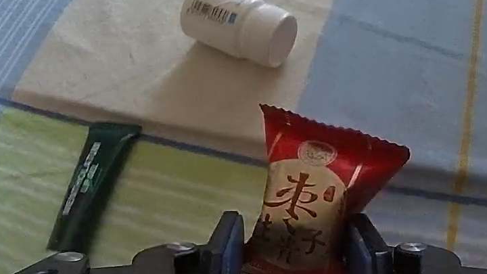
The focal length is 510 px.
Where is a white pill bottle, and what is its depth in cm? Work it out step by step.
Location: (226, 19)
Endpoints: (183, 6), (294, 43)
Size in pixels = √((294 - 183)² + (43 - 6)²) = 117 px
Physical size ≈ 5.1 cm
Depth = focal length × physical size / size in pixels = 510 × 5.1 / 117 = 22.2 cm
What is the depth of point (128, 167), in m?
0.201
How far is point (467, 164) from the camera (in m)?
0.185
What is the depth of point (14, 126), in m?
0.218
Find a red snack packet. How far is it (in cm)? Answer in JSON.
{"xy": [327, 172], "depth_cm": 13.0}
